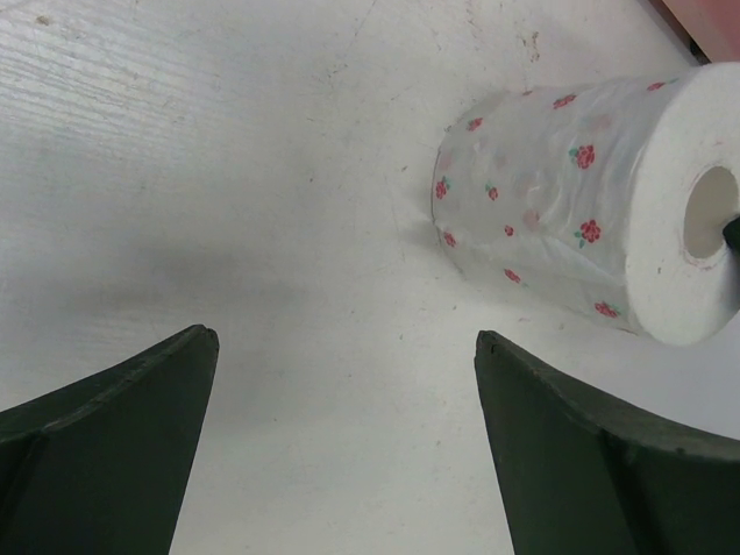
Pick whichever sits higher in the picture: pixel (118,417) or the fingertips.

The fingertips

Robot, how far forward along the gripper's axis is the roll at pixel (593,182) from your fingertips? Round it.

0.06 m

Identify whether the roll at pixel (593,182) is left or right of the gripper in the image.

Right

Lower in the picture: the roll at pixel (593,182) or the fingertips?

The fingertips

